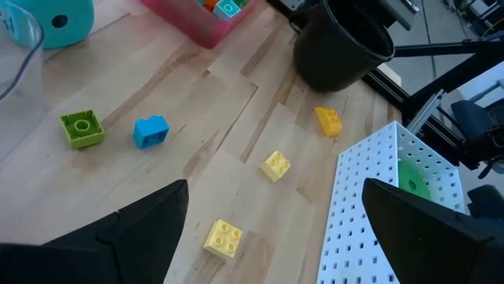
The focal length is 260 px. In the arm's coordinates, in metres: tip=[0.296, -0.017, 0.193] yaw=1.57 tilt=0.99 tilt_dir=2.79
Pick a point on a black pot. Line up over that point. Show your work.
Black pot: at (342, 43)
Going straight down, the gripper lands at: (171, 254)
Offset right in the image: about 0.204 m
Offset up in the image: about 0.330 m
Image right, in the arm's axes = (cos(yaw), sin(yaw)) = (cos(1.57), sin(1.57)) = (0.001, 1.000)
Image up, in the arm's axes = (-sin(yaw), cos(yaw)) = (-1.000, 0.001)
Move = offset right * image right + offset up * image up = 0.204 * (0.001, 1.000) + 0.330 * (-1.000, 0.001) = (-0.330, 0.204) m
New position = tip + move = (0.296, -0.017) + (-0.330, 0.204) = (-0.034, 0.187) m
Length of the move = sqrt((-0.330)^2 + 0.204^2) = 0.388 m
Lined up already (within 0.02 m)? 0.388 >= 0.02, so no
